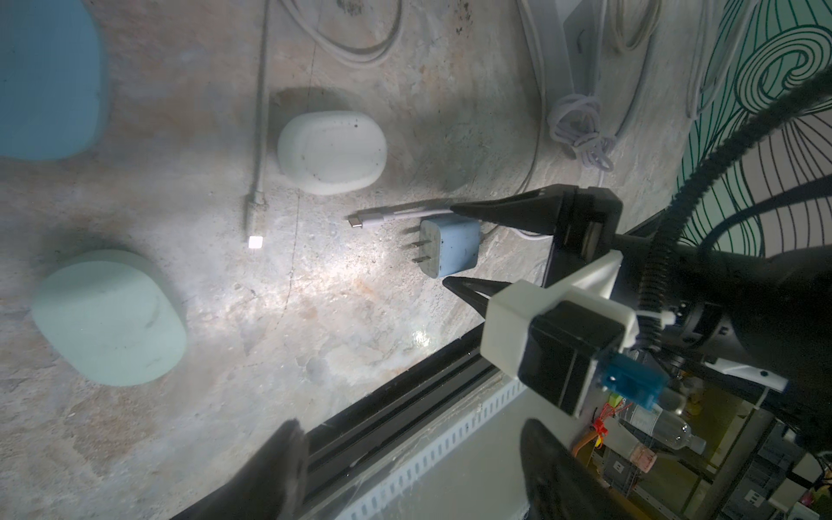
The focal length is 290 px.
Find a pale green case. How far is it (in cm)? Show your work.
Position in the image: (107, 317)
Edge pixels: (72, 259), (145, 382)
Size in pixels = sqrt((145 - 72)^2 + (382 - 259)^2) = 143 px
Real size ≈ 6.4 cm
Depth = focal length * real size / size in pixels = 290 * 6.4 / 143 = 13.0 cm
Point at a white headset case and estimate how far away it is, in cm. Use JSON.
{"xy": [332, 153], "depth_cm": 15.7}
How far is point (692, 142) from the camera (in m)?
0.549
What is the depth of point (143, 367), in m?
0.149
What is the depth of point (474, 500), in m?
0.449
